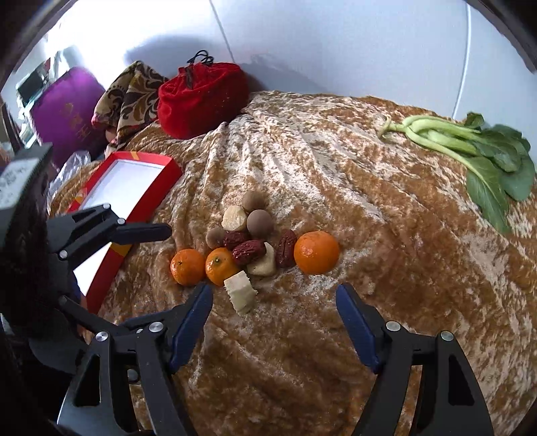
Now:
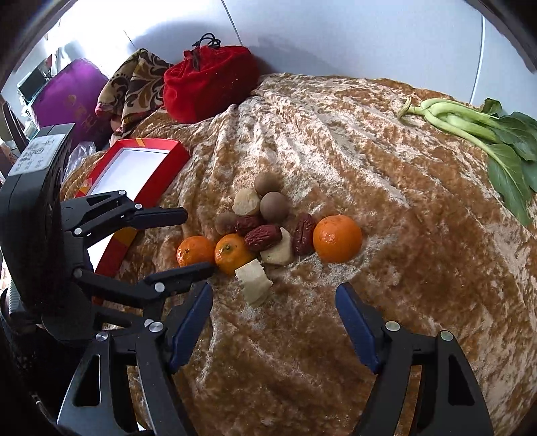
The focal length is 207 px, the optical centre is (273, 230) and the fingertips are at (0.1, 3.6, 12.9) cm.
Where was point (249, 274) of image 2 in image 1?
[236, 284]
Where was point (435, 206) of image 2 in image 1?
[410, 221]
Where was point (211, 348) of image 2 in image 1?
[202, 351]
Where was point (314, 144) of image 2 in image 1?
[298, 163]
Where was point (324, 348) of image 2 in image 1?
[304, 352]
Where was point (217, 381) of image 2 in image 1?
[208, 382]
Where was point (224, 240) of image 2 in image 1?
[213, 253]
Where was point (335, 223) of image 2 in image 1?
[313, 239]
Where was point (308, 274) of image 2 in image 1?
[290, 285]
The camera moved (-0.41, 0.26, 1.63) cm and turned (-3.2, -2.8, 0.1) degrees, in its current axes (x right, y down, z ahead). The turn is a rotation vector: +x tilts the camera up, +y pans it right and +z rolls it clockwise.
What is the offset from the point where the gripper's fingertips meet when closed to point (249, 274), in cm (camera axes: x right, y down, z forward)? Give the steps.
Match in image 1: (236, 284)
Lens distortion: small
Without the rotation = (236, 284) rotated by (3.2, 2.8, -0.1) degrees = (247, 272)
Shift in x = 247 - 249 = -2 px, too small to triangulate
Depth by eye: about 13.7 cm
Right of the camera = (x - centre x) * depth / focal length = (249 - 273) * 13.7 / 207 = -1.6 cm
Down from the camera = (y - centre y) * depth / focal length = (274 - 230) * 13.7 / 207 = 2.9 cm
Offset = (right, down, depth) - fingertips = (-1.6, 2.9, 13.7) - (0.1, 3.6, 12.9) = (-1.7, -0.7, 0.8) cm
Between the fingers? maybe
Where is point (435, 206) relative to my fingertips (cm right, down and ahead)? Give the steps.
Match in image 1: (410, 221)
Lens distortion: too large to triangulate
Depth by eye: about 12.5 cm
Right of the camera: about 12.7 cm
Down from the camera: about -1.9 cm
Offset = (right, down, depth) - fingertips = (12.7, -1.9, 12.5) - (0.1, 3.6, 12.9) = (12.6, -5.5, -0.4) cm
Between the fingers? no
